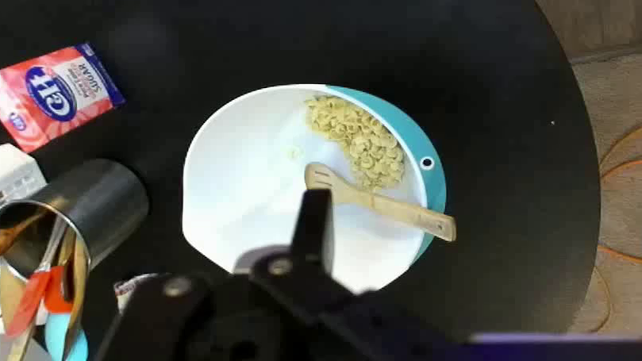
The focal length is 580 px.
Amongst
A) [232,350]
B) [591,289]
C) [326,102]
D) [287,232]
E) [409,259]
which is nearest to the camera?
[232,350]

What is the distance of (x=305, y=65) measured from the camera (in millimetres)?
779

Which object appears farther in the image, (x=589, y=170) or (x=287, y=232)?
(x=287, y=232)

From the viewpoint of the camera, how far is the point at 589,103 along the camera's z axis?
4.806ft

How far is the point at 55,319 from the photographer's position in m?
0.753

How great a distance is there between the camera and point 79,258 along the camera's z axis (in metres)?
0.810

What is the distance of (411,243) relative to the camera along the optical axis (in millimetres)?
680

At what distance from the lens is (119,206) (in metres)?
0.895

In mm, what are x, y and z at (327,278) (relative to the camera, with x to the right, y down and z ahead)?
(1, 19, 114)

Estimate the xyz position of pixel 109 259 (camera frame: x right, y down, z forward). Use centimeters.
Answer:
(-35.1, 13.1, 103.1)

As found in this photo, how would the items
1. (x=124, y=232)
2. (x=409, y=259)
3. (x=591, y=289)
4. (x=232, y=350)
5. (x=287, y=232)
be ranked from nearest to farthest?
1. (x=232, y=350)
2. (x=409, y=259)
3. (x=287, y=232)
4. (x=124, y=232)
5. (x=591, y=289)

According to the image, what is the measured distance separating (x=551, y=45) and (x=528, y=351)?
0.656 metres

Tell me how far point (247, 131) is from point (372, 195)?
0.584ft

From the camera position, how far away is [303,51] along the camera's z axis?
0.770 m

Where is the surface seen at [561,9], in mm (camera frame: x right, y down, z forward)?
(600, -427, 1386)

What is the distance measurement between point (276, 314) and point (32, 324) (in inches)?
31.93

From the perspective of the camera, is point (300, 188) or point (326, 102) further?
point (300, 188)

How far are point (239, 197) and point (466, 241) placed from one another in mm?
322

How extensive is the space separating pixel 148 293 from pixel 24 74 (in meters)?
0.731

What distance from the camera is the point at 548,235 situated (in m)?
0.775

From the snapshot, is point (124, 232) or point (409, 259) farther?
point (124, 232)

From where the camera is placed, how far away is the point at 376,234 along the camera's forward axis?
30.73 inches

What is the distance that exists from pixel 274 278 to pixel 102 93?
804 millimetres
